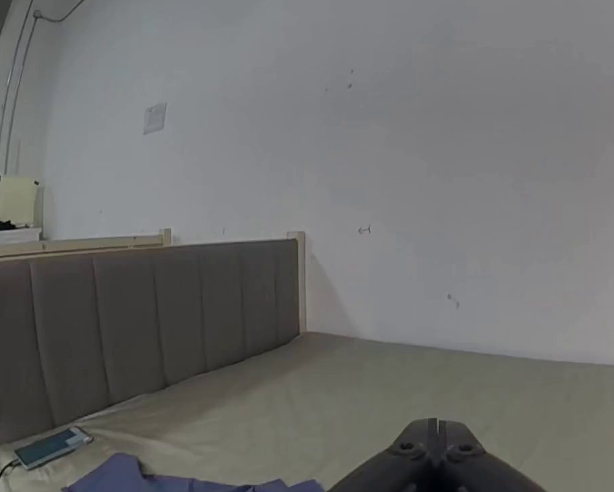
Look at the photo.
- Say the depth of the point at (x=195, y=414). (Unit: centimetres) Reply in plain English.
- From the viewpoint of this photo, the point at (x=195, y=414) is 79.4 centimetres away.
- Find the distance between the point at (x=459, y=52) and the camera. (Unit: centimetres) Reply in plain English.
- The camera is separated from the point at (x=459, y=52) by 112.4 centimetres.
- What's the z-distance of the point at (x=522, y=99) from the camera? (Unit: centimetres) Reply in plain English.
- The point at (x=522, y=99) appears at a camera distance of 101.3 centimetres.
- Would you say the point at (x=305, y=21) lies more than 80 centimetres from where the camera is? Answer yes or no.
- yes
